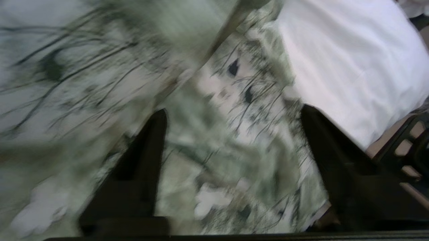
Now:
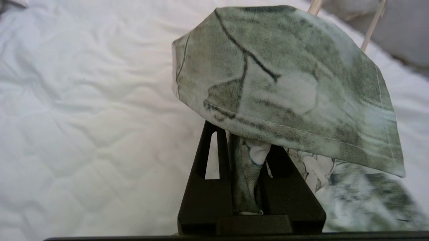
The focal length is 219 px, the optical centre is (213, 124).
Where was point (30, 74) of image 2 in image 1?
out of view
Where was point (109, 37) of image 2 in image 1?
out of view
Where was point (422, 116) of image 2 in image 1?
[369, 44]
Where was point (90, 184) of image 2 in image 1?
out of view
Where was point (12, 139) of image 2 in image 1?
out of view
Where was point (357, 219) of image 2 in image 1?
[260, 135]
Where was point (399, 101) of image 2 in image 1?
[354, 22]
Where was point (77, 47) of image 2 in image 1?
out of view
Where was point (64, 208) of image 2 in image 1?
out of view
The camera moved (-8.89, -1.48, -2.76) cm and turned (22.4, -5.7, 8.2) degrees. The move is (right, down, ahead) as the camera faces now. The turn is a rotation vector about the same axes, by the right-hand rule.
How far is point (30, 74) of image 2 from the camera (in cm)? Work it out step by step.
In image 1: out of view, so can't triangulate
Depth ≈ 35.0 cm
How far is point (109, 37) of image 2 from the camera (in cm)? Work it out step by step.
In image 1: out of view, so can't triangulate
Depth ≈ 38.7 cm
